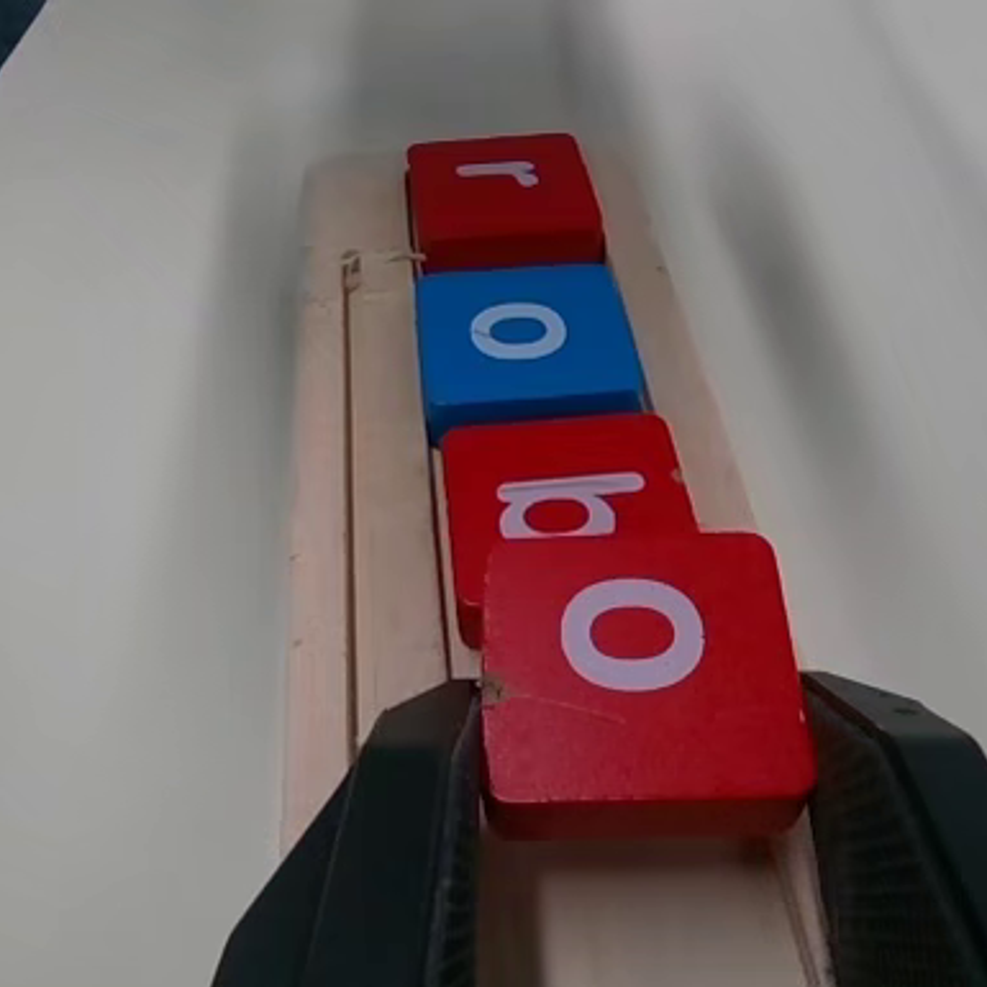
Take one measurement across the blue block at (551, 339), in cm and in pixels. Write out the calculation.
Physical size ≈ 2.9 cm
Endpoints: (422, 360), (629, 328)
Size in the image = √((629 - 422)² + (360 - 328)²) = 209 px
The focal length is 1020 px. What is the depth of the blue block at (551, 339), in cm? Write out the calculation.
Depth = focal length · physical size / size in the image = 1020 · 2.9 / 209 = 14.2 cm
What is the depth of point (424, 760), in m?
0.080
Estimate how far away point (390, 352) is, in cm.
15.6
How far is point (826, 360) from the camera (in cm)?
16.7
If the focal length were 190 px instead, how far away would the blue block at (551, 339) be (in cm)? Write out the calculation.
Depth = focal length · physical size / size in the image = 190 · 2.9 / 209 = 2.6 cm
